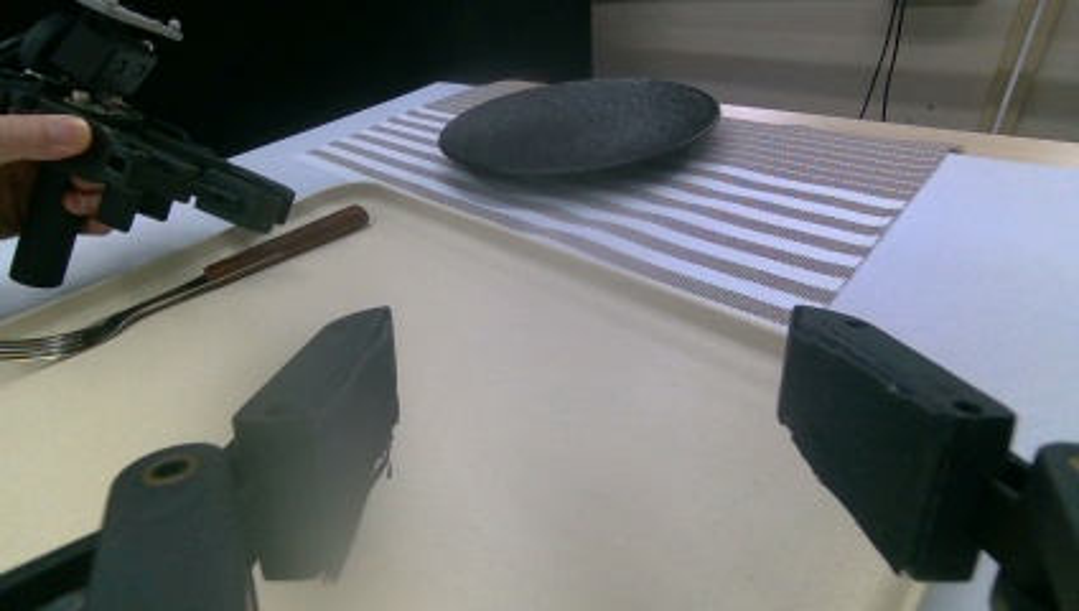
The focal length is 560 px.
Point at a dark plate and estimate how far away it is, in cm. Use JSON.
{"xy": [578, 126], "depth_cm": 44.5}
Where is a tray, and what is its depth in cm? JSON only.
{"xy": [604, 487], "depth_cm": 17.5}
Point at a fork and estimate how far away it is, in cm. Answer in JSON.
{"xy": [57, 347], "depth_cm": 27.5}
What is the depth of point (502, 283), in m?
0.276
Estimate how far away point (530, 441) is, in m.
0.194
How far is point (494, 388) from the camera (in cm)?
21.7
